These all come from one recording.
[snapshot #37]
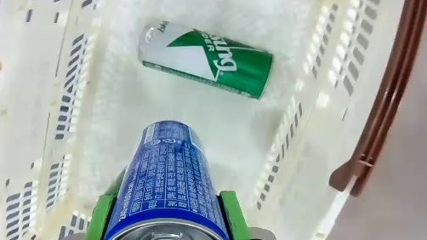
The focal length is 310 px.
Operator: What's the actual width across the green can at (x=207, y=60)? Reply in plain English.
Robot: To grasp the green can at (x=207, y=60), the gripper must open about 1.9 inches.
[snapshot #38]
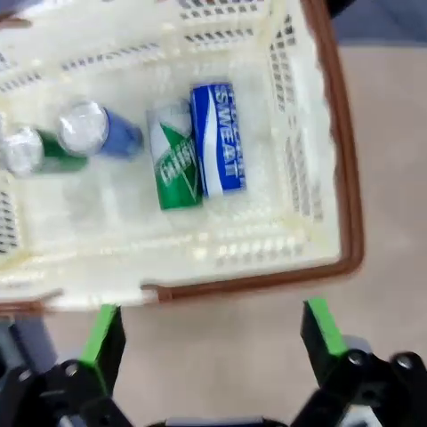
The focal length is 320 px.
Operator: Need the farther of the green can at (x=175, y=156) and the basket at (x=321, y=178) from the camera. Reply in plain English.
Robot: As for the green can at (x=175, y=156) and the basket at (x=321, y=178), the farther away is the green can.
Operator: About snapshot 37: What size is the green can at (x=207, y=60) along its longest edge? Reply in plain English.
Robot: Based on the photo, the length of the green can at (x=207, y=60) is estimated at 5.3 inches.
